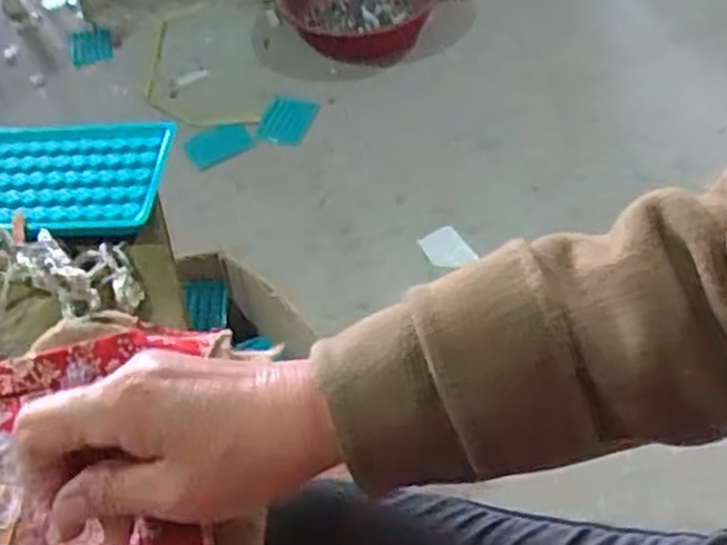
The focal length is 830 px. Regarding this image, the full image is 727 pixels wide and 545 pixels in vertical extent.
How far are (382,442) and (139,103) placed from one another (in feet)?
5.003

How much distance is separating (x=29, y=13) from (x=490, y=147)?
1.138 m

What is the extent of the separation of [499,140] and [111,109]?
2.604 ft

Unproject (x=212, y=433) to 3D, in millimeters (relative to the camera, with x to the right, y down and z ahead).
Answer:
(-57, 61, 315)

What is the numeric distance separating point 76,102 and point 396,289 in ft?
2.755

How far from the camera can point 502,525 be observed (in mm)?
444

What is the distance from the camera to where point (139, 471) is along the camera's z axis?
324 millimetres

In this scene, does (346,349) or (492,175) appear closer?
(346,349)

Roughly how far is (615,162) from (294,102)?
653mm

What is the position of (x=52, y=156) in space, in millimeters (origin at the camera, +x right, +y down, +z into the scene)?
(-198, -74, 534)

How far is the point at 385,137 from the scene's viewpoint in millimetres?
1591

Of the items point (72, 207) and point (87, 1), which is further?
point (87, 1)

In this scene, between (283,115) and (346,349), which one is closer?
(346,349)

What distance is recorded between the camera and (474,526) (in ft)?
1.441

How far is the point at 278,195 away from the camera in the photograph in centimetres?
156.7

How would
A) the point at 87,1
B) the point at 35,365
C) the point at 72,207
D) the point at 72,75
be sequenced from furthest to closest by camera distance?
the point at 87,1 → the point at 72,75 → the point at 72,207 → the point at 35,365

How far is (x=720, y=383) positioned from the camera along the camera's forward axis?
317 mm

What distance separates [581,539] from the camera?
0.442m

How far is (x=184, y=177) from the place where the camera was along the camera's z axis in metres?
1.578

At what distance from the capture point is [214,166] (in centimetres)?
162.2

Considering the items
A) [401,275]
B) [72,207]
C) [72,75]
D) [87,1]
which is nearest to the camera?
[72,207]

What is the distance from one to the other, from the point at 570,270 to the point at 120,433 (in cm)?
18.9

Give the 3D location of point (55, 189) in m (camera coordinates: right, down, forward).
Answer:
(-0.190, -0.051, 0.517)
